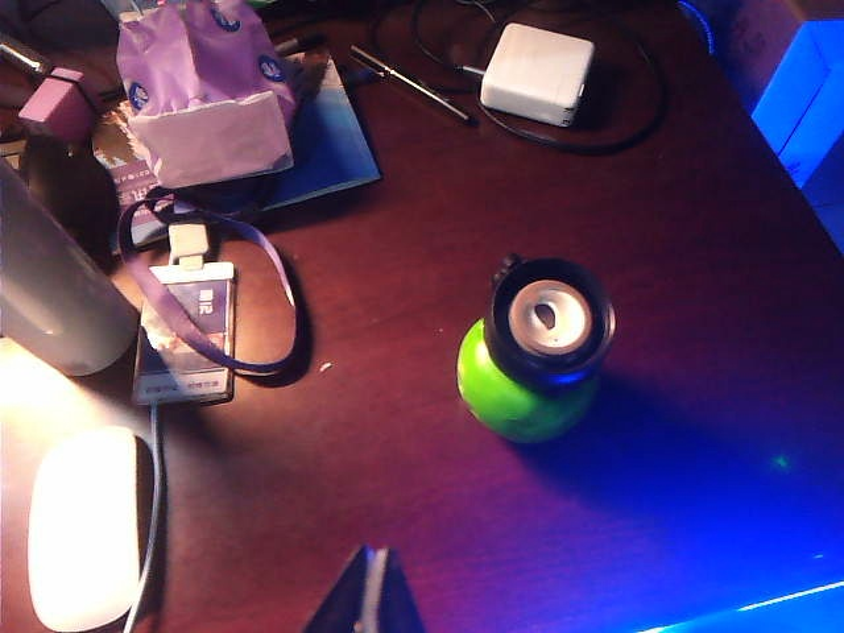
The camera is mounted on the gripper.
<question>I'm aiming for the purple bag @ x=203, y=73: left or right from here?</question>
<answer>Left.</answer>
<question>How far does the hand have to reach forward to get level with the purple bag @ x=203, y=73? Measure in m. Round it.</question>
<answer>0.36 metres.</answer>
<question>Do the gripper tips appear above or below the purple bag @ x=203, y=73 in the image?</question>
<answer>Below.</answer>
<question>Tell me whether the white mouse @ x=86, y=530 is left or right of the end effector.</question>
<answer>Left.</answer>
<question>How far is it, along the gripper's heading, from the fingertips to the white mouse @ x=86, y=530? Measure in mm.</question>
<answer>173 millimetres.</answer>
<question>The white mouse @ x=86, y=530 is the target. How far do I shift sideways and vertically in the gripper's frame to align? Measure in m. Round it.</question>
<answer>0.19 metres to the left, 0.19 metres down.</answer>
